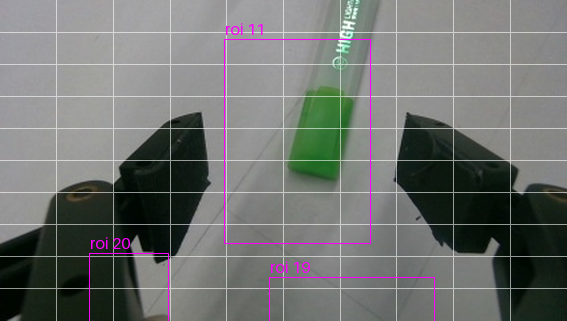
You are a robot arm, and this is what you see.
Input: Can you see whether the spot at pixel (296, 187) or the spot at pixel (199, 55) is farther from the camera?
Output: The spot at pixel (199, 55), it's more distant.
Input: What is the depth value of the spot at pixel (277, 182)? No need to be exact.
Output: The spot at pixel (277, 182) sits about 14 cm away.
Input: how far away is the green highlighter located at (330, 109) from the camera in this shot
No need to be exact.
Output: 14 cm or so.
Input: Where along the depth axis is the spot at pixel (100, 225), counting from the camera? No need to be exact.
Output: Around 6 cm.
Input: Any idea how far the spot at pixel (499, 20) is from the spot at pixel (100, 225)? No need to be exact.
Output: The distance is about 21 cm.
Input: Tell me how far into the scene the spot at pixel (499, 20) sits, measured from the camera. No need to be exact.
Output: I'd say 16 cm.
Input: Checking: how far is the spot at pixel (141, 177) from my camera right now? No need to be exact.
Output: Roughly 7 cm.
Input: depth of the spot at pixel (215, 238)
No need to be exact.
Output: Looks like 14 cm.
